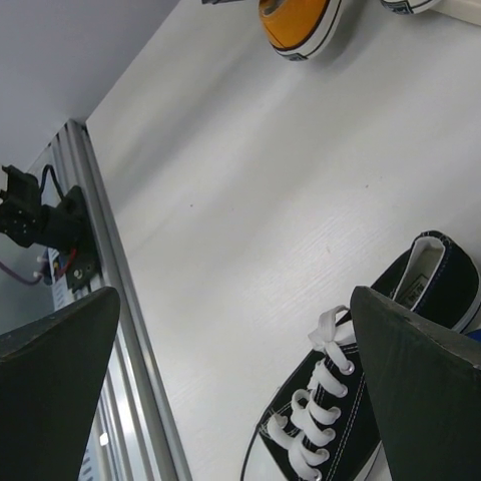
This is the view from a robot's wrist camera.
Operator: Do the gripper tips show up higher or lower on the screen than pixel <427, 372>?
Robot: The gripper tips are higher in the photo.
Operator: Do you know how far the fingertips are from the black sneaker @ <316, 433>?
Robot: The gap is 15.0 centimetres.
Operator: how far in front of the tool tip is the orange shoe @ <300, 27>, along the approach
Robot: Roughly 30.9 centimetres.
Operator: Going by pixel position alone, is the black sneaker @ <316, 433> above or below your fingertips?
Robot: The black sneaker @ <316, 433> appears below the fingertips in the picture.
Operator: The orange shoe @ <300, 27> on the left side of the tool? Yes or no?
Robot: No.
